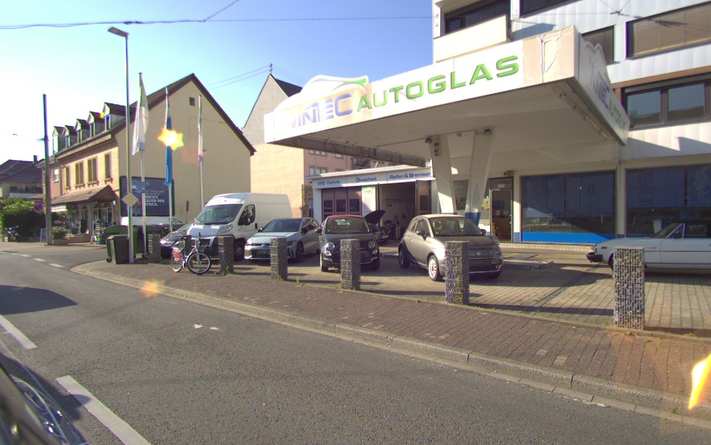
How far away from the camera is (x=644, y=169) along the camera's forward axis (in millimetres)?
13753

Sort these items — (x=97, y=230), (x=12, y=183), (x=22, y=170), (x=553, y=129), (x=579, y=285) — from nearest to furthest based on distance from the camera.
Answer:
1. (x=579, y=285)
2. (x=553, y=129)
3. (x=97, y=230)
4. (x=12, y=183)
5. (x=22, y=170)

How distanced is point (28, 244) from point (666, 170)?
4009 centimetres

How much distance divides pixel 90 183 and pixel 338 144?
27.4 meters

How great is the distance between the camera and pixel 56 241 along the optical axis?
88.2ft

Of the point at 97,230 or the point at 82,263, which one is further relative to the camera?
the point at 97,230

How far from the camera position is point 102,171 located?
95.9ft

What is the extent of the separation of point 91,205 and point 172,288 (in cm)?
2357

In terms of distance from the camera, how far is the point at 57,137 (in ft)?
124

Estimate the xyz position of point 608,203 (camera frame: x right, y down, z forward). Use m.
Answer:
(9.51, -0.69, 14.50)

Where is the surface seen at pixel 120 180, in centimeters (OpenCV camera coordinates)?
(-1669, -293, 2718)

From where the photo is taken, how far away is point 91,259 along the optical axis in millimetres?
18412

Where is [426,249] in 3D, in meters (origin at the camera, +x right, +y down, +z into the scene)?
(1.69, 0.62, 9.18)

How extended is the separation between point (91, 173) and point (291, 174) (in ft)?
59.8

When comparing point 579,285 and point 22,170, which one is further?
point 22,170

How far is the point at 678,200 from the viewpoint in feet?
43.4

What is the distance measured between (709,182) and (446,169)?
878 centimetres

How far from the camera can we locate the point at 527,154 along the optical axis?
51.1 ft

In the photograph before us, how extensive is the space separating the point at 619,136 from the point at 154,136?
96.7 feet

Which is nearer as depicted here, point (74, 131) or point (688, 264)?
point (688, 264)

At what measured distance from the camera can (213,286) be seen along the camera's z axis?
29.5ft

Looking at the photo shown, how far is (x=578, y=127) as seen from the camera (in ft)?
38.5

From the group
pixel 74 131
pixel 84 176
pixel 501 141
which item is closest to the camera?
pixel 501 141
